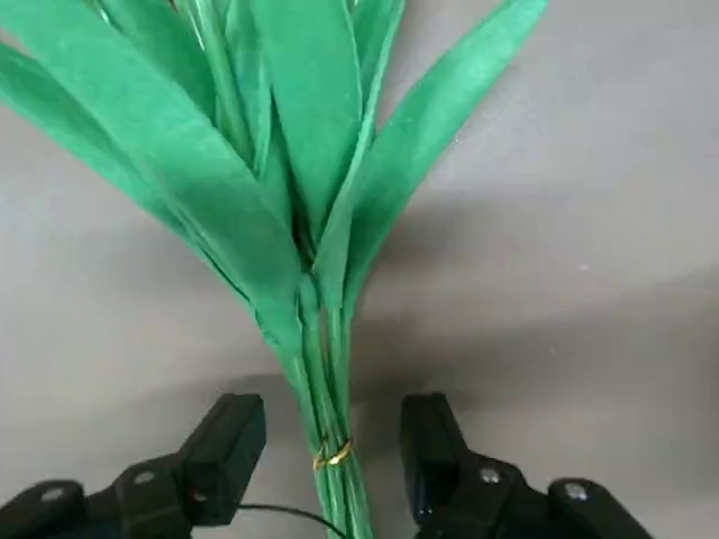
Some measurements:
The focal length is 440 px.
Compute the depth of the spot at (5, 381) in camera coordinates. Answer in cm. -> 18.7 cm.
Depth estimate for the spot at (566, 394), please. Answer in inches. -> 7.0 in.
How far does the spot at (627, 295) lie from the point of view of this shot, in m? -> 0.169 m.
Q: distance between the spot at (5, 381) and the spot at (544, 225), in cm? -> 23.5 cm.
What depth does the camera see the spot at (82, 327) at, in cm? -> 18.1 cm.
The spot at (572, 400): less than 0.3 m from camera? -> Yes.
